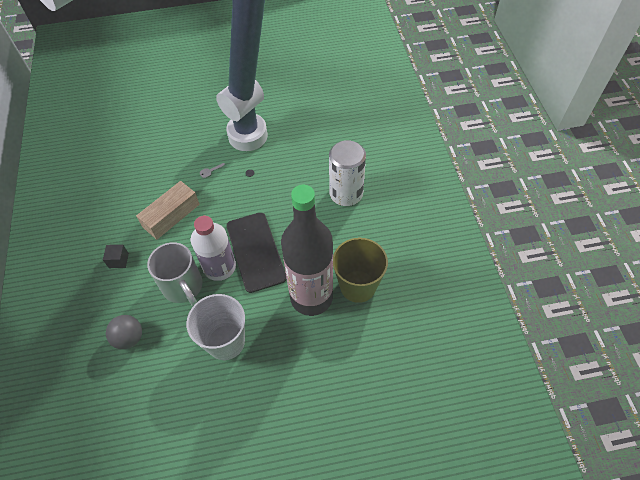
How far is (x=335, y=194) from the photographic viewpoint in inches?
40.41

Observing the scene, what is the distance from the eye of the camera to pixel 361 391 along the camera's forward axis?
861 millimetres

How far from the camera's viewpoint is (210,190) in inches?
42.46

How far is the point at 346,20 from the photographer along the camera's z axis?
1.346m

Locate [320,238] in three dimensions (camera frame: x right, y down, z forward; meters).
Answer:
(0.001, -0.002, 0.760)

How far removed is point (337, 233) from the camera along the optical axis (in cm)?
101.8

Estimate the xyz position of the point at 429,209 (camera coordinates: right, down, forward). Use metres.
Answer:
(0.211, -0.059, 1.042)

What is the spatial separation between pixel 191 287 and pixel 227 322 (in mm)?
87

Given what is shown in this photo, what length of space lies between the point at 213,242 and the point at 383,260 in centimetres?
28.1

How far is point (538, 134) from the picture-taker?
2.055 meters

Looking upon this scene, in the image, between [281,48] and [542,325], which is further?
[542,325]

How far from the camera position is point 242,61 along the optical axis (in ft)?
3.018

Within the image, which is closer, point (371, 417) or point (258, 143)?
point (371, 417)

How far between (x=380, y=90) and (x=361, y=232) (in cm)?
38.1

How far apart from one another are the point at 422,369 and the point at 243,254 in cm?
37.4

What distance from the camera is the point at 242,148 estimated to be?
3.670 ft

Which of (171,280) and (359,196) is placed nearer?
(171,280)
